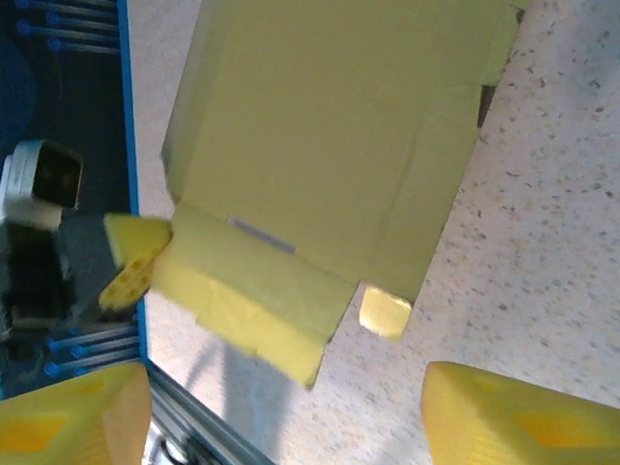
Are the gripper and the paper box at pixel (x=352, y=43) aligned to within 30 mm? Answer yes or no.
No
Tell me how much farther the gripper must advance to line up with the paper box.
About 178 mm, forward only.
